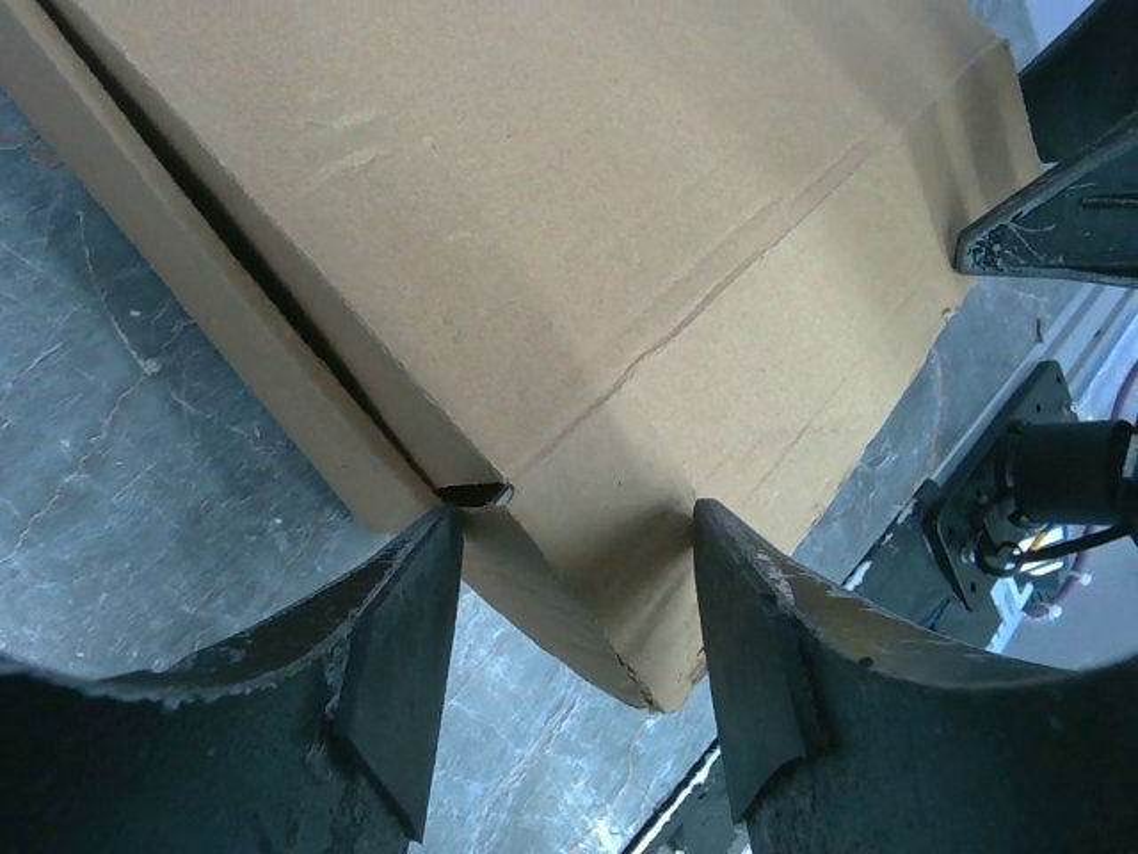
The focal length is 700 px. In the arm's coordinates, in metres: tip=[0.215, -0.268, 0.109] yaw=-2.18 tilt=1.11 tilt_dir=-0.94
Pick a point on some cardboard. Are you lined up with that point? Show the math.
Cardboard: at (614, 253)
Going straight down, the gripper lands at: (568, 515)
Offset right in the picture ≈ 0.004 m
Offset up in the picture ≈ 0.055 m
Picture right, in the arm's axes = (cos(yaw), sin(yaw)) = (cos(-2.18), sin(-2.18)) = (-0.572, -0.820)
Picture up, in the arm's axes = (-sin(yaw), cos(yaw)) = (0.820, -0.572)
Move = offset right * picture right + offset up * picture up = 0.004 * (-0.572, -0.820) + 0.055 * (0.820, -0.572) = (0.043, -0.035) m
New position = tip + move = (0.215, -0.268) + (0.043, -0.035) = (0.258, -0.303) m
Length of the move = sqrt(0.043^2 + (-0.035)^2) = 0.055 m
Lined up (within 0.02 m)? 0.055 >= 0.02, so no
